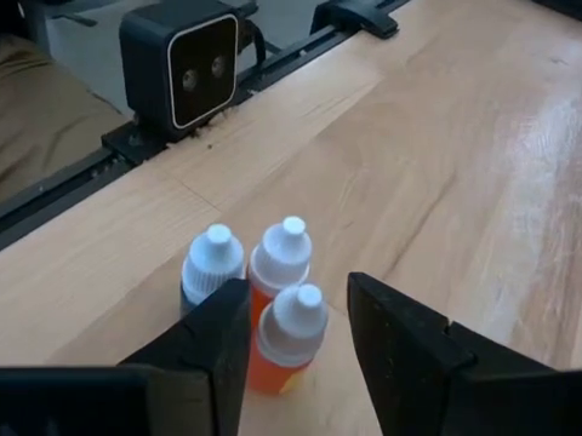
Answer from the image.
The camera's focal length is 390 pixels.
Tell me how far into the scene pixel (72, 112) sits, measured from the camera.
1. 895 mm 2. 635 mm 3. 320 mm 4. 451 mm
4

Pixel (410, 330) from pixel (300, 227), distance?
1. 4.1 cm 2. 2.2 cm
1

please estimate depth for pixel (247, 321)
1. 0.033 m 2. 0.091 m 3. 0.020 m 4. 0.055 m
2

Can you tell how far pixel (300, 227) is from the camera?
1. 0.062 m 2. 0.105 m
2

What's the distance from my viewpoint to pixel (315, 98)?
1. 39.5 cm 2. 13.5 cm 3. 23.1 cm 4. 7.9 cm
3

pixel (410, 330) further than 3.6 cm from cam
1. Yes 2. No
1

